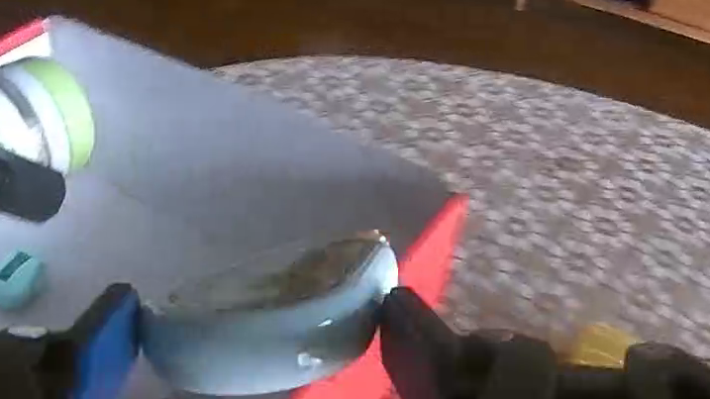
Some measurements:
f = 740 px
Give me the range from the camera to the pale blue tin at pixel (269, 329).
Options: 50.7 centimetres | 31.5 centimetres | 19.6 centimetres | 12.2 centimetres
12.2 centimetres
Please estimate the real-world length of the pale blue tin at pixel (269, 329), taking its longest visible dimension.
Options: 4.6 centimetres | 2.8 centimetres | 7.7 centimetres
4.6 centimetres
